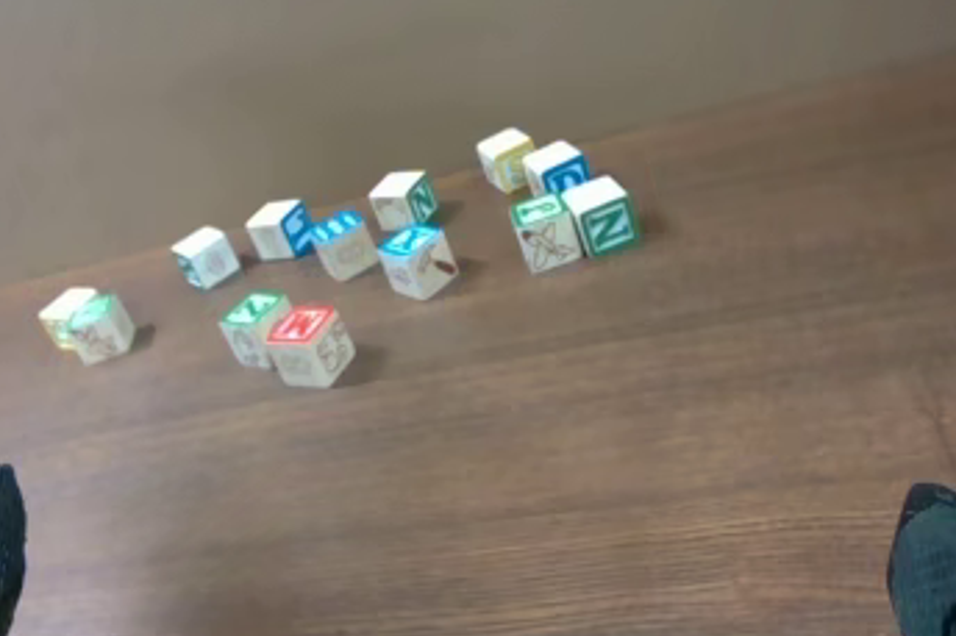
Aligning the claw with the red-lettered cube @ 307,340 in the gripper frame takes 7.8 centimeters to the left and 18.3 centimeters down.
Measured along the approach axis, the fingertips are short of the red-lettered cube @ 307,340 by 31.1 centimeters.
